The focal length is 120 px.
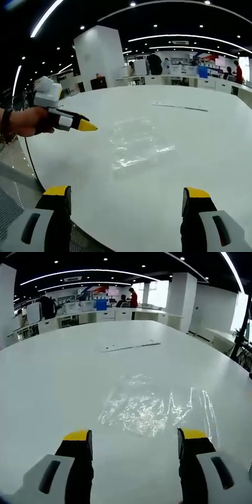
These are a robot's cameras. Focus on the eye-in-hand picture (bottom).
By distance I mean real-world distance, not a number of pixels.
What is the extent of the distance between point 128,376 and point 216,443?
27.2 centimetres

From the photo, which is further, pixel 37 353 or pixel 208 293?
pixel 208 293

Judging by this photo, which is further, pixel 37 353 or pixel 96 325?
pixel 96 325

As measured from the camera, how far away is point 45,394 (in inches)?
9.32

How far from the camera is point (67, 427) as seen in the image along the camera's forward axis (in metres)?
0.180

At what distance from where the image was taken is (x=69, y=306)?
1.525m

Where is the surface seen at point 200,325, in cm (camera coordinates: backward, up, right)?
(-342.7, 206.5, 286.6)

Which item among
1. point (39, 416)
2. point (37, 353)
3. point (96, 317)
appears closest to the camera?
point (39, 416)

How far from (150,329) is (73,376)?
671 millimetres

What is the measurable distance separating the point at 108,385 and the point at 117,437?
13.5cm

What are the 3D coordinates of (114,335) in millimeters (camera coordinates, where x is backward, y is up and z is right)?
(-585, 226, -63)

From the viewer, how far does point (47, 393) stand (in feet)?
0.784

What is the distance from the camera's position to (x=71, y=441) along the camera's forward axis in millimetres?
77

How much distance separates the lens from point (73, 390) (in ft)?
0.845

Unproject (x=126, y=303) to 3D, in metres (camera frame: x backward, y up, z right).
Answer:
(-3.347, 2.577, -0.020)

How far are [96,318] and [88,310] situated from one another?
0.263 metres

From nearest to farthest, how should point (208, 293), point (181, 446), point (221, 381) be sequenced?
point (181, 446), point (221, 381), point (208, 293)

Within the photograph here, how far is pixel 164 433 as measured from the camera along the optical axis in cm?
18.0

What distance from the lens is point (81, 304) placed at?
5.643ft

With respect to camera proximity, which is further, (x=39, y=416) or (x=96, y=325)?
(x=96, y=325)

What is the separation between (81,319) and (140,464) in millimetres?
4121

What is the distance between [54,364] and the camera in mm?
345

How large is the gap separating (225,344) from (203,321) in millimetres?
2577
